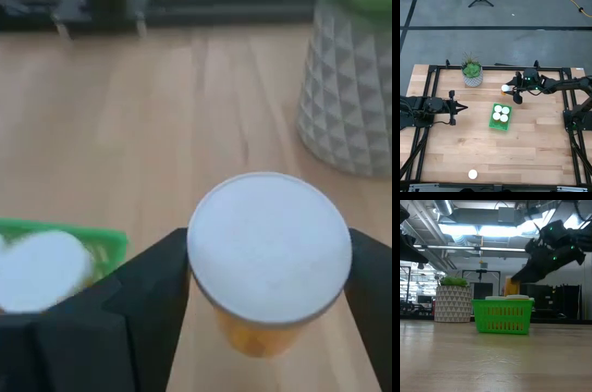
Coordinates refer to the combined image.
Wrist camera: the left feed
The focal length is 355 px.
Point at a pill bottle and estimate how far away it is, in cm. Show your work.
Position in the image: (269, 267)
Endpoints: (232, 177), (307, 323)
Apparent size = sqrt((307 - 232)^2 + (323 - 177)^2) = 164 px
Real size: about 4.6 cm
Distance = focal length * real size / apparent size = 355 * 4.6 / 164 = 10.0 cm
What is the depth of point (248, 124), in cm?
35.6
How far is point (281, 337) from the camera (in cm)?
9.6
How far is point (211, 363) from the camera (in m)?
0.208
